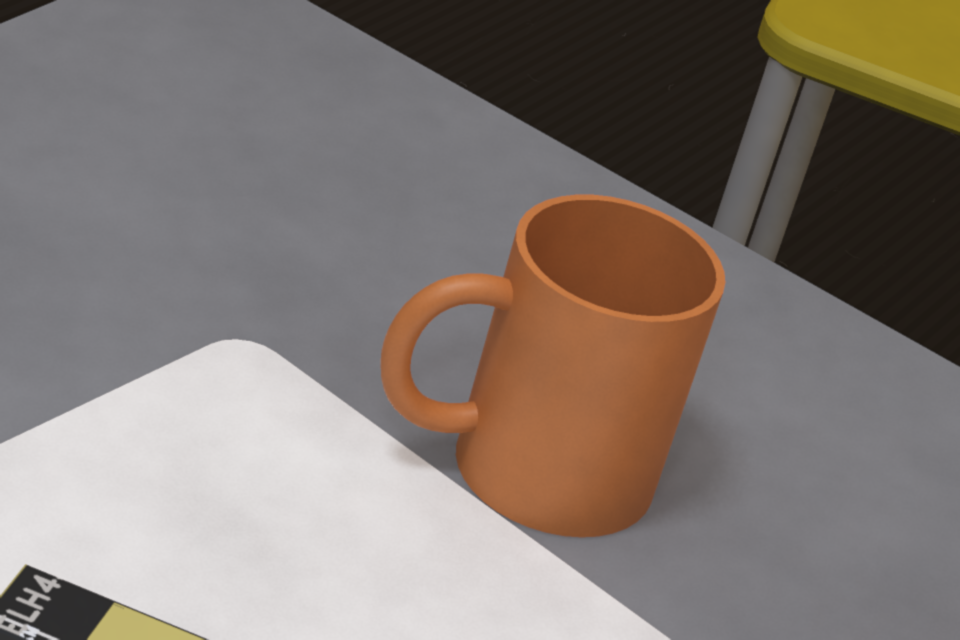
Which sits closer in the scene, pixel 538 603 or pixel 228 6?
pixel 538 603

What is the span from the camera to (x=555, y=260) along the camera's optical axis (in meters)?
0.879

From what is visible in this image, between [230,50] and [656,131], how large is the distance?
1.644m

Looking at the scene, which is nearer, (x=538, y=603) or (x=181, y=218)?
(x=538, y=603)

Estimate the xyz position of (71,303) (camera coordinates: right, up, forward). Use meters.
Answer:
(-0.142, 0.006, 0.911)

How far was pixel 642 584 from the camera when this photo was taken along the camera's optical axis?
0.857 m

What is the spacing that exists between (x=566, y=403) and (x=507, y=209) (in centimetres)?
19.9

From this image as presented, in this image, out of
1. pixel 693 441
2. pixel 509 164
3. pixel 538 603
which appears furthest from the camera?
pixel 509 164

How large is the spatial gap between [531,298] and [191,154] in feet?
0.734

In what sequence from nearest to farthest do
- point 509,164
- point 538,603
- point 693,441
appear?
point 538,603
point 693,441
point 509,164

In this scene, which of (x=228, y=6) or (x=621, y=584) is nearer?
(x=621, y=584)

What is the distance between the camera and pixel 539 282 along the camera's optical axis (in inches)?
32.43

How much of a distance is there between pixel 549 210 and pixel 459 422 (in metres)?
0.076

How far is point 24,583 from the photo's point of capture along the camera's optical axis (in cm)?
68.1

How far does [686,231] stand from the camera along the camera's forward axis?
865mm

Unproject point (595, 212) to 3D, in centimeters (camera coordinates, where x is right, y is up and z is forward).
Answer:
(3.8, 3.6, 87.2)

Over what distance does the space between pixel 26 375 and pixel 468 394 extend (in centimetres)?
15.5

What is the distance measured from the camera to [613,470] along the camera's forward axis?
85.4cm

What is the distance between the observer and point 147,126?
39.88 inches

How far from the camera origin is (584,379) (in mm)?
830

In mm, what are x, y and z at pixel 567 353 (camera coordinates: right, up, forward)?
(28, -11, 827)

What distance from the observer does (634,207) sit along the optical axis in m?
0.870

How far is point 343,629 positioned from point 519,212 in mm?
263
